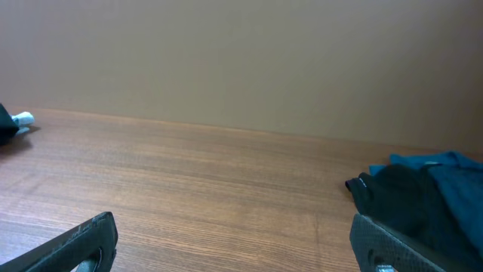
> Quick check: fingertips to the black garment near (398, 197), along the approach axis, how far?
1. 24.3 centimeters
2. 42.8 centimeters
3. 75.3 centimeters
1.
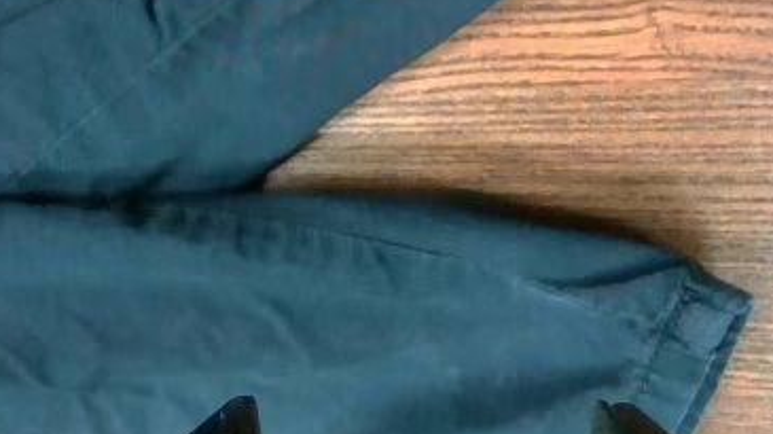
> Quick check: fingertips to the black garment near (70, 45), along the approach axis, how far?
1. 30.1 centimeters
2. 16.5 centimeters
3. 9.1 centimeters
3.
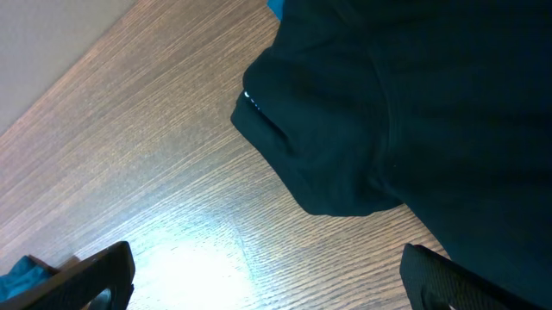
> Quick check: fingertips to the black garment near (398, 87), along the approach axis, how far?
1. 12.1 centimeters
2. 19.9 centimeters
1.
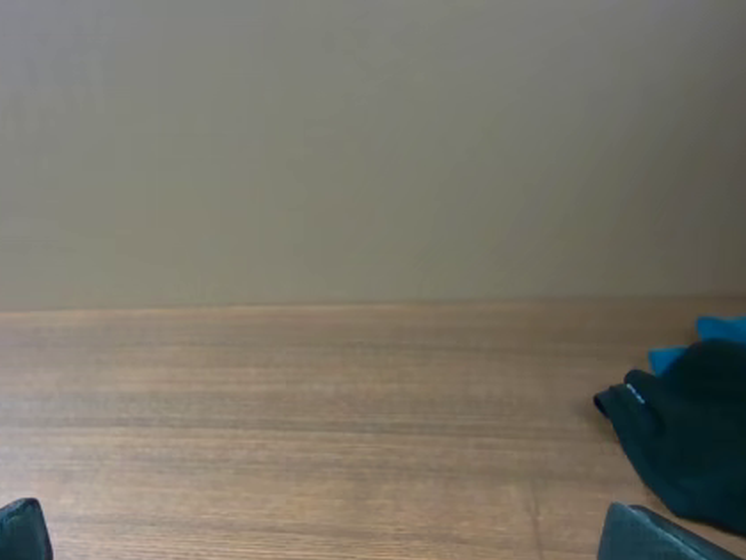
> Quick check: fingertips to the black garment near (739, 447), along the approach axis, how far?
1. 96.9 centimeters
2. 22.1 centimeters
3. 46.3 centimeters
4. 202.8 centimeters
2.
